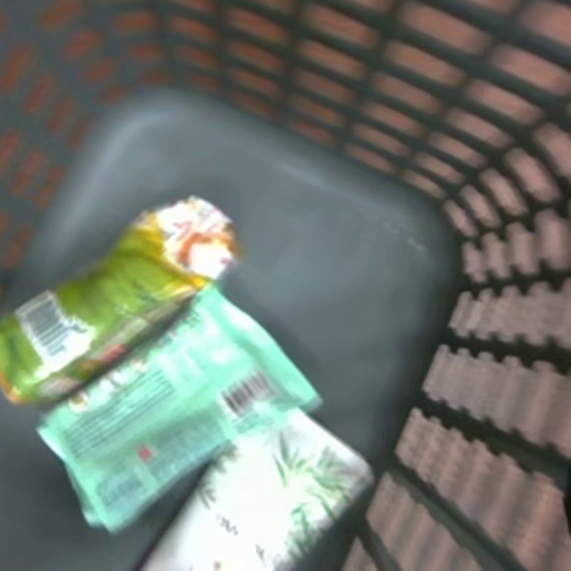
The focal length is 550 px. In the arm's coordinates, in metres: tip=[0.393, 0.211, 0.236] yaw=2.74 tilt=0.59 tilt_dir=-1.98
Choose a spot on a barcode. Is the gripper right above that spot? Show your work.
Barcode: pixel (253, 389)
Where the gripper would land: (267, 385)
Offset right in the image ~ -0.007 m
Offset up in the image ~ -0.001 m
Image right, in the arm's axes = (cos(yaw), sin(yaw)) = (cos(2.74), sin(2.74)) = (-0.920, 0.391)
Image up, in the arm's axes = (-sin(yaw), cos(yaw)) = (-0.391, -0.920)
Move = offset right * image right + offset up * image up = -0.007 * (-0.920, 0.391) + (-0.001) * (-0.391, -0.920) = (0.007, -0.002) m
New position = tip + move = (0.393, 0.211) + (0.007, -0.002) = (0.400, 0.209) m
Length of the move = sqrt(0.007**2 + (-0.002)**2) = 0.007 m
Lined up (within 0.02 m)? 0.007 < 0.02, so yes
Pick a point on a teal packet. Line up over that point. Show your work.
Teal packet: pixel (211, 385)
Where the gripper would land: (267, 385)
Offset right in the image ~ -0.030 m
Offset up in the image ~ 0.000 m
Image right, in the arm's axes = (cos(yaw), sin(yaw)) = (cos(2.74), sin(2.74)) = (-0.920, 0.391)
Image up, in the arm's axes = (-sin(yaw), cos(yaw)) = (-0.391, -0.920)
Move = offset right * image right + offset up * image up = -0.030 * (-0.920, 0.391) + 0.000 * (-0.391, -0.920) = (0.028, -0.012) m
New position = tip + move = (0.393, 0.211) + (0.028, -0.012) = (0.421, 0.199) m
Length of the move = sqrt(0.028**2 + (-0.012)**2) = 0.030 m
Already lined up (within 0.02 m)? 0.030 >= 0.02, so no
